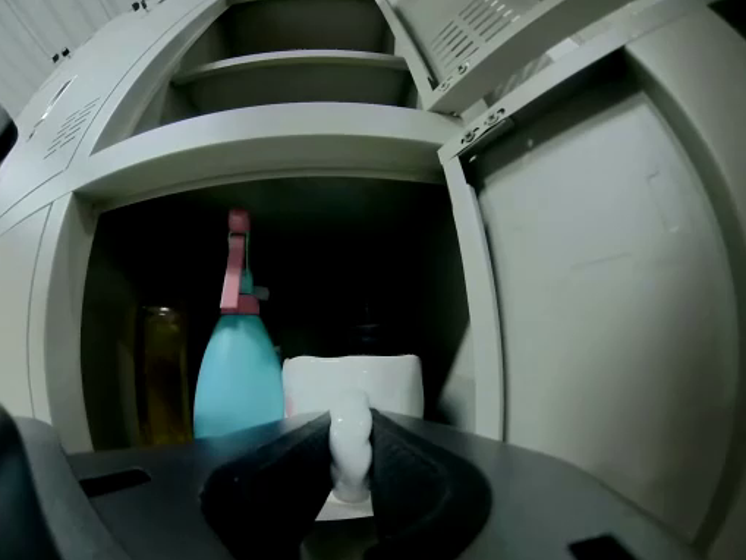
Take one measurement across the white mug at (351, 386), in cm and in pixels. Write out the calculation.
Real size ≈ 8.4 cm
Edges: (283, 386), (421, 386)
Size in pixels = 421 − 283 = 138 px
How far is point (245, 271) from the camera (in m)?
0.154
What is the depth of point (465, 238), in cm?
9.3
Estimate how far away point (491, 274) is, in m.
0.086
